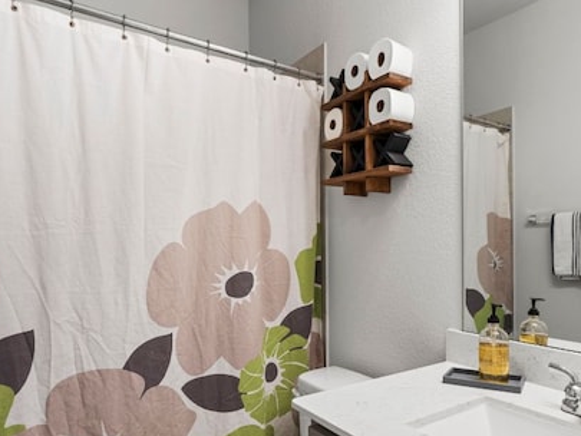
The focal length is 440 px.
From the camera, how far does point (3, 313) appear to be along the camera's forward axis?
1.39 meters

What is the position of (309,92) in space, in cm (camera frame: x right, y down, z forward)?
(9, -53, 190)

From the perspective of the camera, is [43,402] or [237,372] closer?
[43,402]

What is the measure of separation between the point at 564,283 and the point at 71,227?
57.3 inches

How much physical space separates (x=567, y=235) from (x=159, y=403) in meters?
1.40

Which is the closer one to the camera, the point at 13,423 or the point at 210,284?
the point at 13,423

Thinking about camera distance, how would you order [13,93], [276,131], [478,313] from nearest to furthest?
[478,313]
[13,93]
[276,131]

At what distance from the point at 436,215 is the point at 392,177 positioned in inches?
9.2

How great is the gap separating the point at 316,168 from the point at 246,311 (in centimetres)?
67

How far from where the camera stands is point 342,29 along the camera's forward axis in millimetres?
1812

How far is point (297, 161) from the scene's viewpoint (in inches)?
73.2

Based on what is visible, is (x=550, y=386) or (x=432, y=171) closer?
(x=550, y=386)

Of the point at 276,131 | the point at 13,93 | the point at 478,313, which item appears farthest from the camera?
the point at 276,131

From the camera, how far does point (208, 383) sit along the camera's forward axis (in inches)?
64.5

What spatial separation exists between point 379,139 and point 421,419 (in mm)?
926

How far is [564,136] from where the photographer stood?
104cm

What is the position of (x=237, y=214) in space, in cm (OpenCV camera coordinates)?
(-19, -1, 172)

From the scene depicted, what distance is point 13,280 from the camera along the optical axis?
4.62 feet

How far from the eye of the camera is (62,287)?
1.46 meters

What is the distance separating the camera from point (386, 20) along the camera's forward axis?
1.57m

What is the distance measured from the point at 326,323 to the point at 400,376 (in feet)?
2.54

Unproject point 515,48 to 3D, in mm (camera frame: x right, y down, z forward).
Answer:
(623, -469, 1167)

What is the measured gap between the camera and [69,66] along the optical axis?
151 cm
